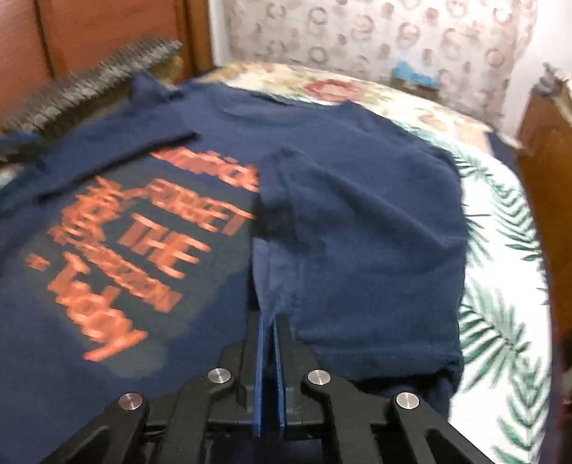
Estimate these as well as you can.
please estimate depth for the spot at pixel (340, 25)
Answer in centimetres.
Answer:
159.3
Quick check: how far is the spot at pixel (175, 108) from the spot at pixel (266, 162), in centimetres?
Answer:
19.0
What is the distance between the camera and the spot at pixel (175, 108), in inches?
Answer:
12.9
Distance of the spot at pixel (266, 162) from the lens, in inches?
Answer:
9.2
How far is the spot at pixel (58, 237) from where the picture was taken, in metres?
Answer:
0.181
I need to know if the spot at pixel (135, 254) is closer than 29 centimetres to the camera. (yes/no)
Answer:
yes
